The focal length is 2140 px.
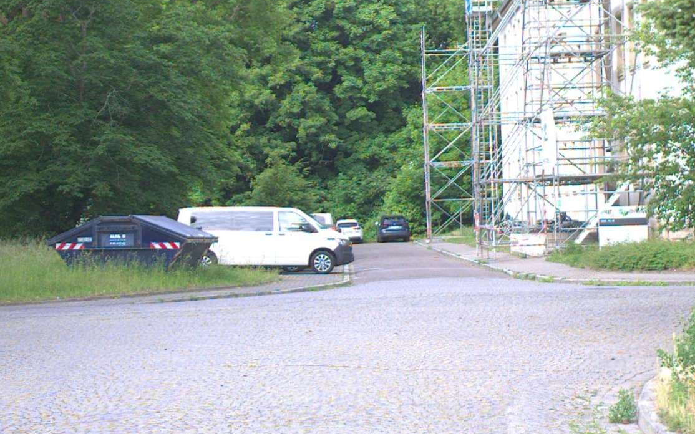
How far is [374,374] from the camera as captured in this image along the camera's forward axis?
20656mm

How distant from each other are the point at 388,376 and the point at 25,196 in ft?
193

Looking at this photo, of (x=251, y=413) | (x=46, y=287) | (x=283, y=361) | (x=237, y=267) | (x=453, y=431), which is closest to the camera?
(x=453, y=431)

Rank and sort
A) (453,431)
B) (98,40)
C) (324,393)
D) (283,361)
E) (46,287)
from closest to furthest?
(453,431)
(324,393)
(283,361)
(46,287)
(98,40)

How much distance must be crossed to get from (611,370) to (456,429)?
17.7ft

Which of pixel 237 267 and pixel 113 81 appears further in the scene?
pixel 113 81

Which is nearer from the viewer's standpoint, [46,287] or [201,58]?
[46,287]

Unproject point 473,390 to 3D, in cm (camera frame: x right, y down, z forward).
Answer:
(110, 149, 1855)

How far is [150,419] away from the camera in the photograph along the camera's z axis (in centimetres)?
1706

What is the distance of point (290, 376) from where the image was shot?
20.5 m

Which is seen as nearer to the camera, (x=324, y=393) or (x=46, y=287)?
(x=324, y=393)

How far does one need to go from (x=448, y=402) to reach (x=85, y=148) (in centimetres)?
5986

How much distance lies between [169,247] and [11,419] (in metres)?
30.1

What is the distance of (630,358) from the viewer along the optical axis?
2239cm

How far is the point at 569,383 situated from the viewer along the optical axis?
19176 mm

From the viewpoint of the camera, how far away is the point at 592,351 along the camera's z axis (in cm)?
2337

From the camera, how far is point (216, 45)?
3101 inches

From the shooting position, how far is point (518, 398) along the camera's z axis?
58.9ft

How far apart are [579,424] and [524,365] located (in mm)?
5764

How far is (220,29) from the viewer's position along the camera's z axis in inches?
3128

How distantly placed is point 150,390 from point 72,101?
59537 mm

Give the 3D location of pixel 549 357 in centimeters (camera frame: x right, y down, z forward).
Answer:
(213, 147, 2249)

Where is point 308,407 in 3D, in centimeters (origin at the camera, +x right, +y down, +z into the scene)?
(-32, 156, 1760)
